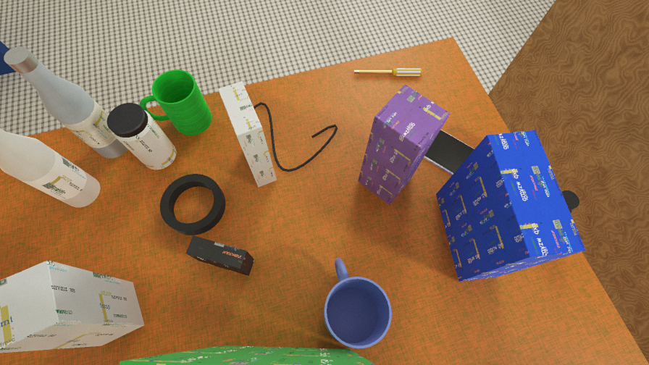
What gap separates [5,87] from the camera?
152.1 cm

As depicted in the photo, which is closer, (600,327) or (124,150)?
(600,327)

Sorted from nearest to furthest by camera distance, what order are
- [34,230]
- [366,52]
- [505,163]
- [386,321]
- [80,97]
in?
[505,163] → [386,321] → [80,97] → [34,230] → [366,52]

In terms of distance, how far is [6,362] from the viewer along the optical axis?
511mm

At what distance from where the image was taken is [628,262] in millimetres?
788

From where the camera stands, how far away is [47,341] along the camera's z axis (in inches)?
15.41

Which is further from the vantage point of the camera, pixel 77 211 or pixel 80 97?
pixel 77 211

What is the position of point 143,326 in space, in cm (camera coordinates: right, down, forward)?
(-27.9, 22.3, 53.3)

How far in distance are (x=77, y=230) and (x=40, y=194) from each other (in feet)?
0.349

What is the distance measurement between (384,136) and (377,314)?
0.280 m

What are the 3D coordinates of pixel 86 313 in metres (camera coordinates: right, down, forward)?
(-0.280, 0.155, 0.408)

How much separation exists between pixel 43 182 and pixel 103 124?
5.00 inches

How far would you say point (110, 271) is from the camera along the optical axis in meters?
0.564

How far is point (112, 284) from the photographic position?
494mm

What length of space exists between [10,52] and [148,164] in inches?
9.14

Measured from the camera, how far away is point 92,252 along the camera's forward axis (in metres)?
0.576

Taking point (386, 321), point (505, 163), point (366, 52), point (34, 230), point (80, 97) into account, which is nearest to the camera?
point (505, 163)

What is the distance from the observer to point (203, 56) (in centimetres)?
160.6

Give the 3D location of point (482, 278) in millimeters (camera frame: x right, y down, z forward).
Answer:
(255, 155, 559)

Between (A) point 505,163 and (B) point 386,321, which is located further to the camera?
(B) point 386,321

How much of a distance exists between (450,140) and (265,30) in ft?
4.316

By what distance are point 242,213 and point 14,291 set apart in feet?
1.012

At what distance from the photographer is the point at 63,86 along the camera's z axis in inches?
19.74
